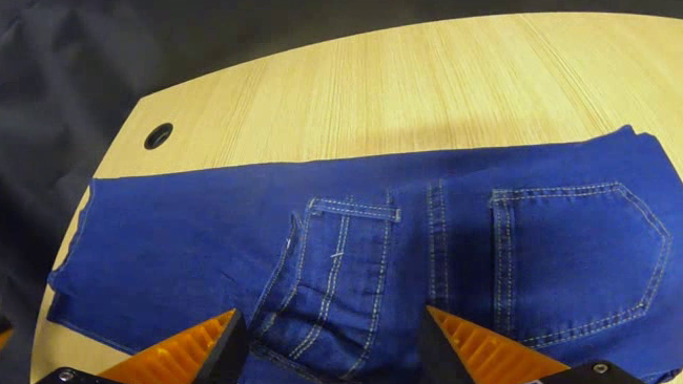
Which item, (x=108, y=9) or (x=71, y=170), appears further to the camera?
(x=71, y=170)

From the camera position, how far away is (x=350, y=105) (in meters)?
0.37

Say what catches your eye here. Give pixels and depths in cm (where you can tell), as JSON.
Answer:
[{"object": "jeans", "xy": [386, 263]}, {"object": "table", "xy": [491, 75], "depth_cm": 32.8}]

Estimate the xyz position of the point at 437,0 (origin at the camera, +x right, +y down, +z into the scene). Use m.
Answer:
(0.133, -0.287, 0.367)

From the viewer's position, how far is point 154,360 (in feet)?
0.31

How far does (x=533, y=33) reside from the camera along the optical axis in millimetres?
344

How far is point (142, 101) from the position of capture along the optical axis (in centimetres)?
56.7

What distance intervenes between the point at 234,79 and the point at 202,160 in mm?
178

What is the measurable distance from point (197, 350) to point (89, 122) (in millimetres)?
675

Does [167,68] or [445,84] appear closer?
[445,84]

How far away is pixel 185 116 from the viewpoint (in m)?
0.47

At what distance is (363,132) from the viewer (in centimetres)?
33.8

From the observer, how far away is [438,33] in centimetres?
39.5

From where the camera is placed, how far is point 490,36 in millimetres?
363

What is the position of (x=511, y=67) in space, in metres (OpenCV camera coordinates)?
(0.196, -0.158, 0.324)

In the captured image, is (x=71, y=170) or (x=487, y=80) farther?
(x=71, y=170)

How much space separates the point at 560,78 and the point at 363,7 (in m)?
0.27

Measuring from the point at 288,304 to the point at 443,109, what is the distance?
0.831 feet
